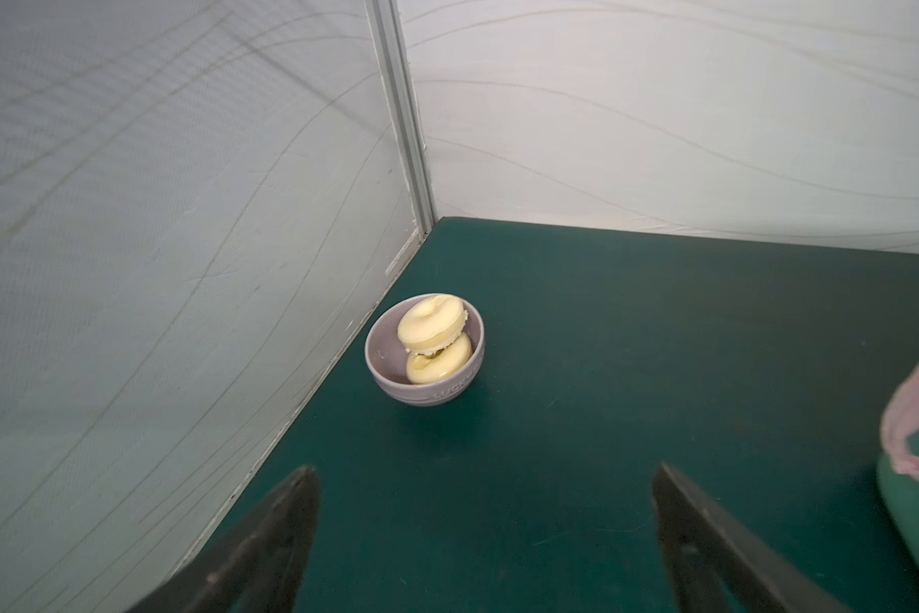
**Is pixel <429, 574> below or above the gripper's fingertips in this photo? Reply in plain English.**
Pixel <429, 574> appears below the gripper's fingertips in the photo.

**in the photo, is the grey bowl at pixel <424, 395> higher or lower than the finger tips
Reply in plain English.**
The grey bowl at pixel <424, 395> is higher in the photo.

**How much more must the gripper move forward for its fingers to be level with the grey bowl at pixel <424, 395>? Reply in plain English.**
Along where the gripper points, the separation between its tips and the grey bowl at pixel <424, 395> is 16.3 cm.

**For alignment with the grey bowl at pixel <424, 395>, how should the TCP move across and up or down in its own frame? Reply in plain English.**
To line the gripper up with the grey bowl at pixel <424, 395> in its own frame, it should move 5.1 cm to the left and 11.4 cm down.

